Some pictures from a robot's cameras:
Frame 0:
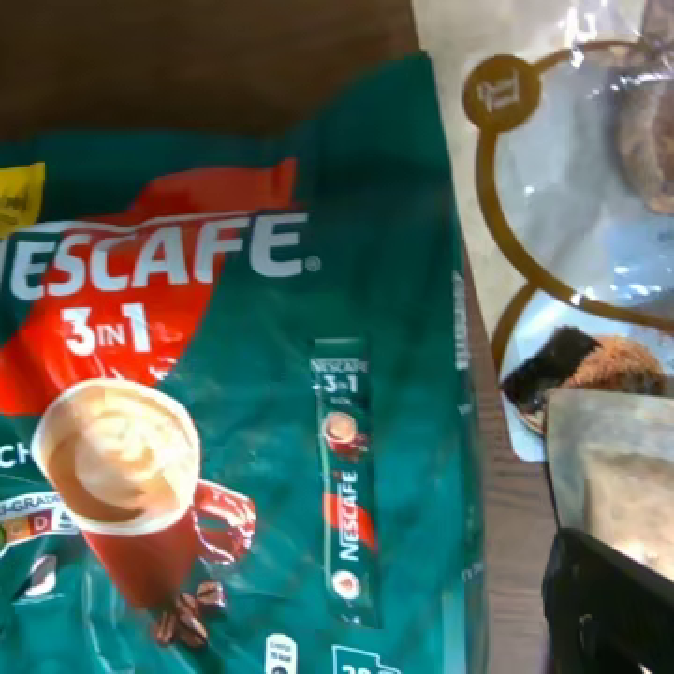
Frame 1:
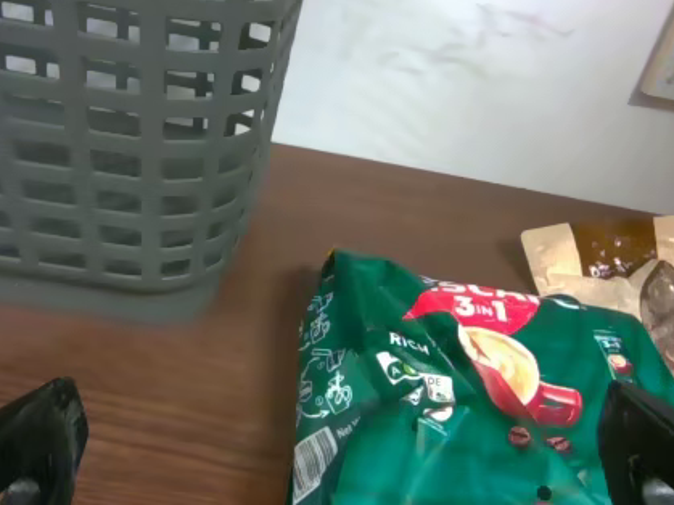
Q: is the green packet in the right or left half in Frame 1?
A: Right
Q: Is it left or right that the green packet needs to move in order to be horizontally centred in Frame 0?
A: Right
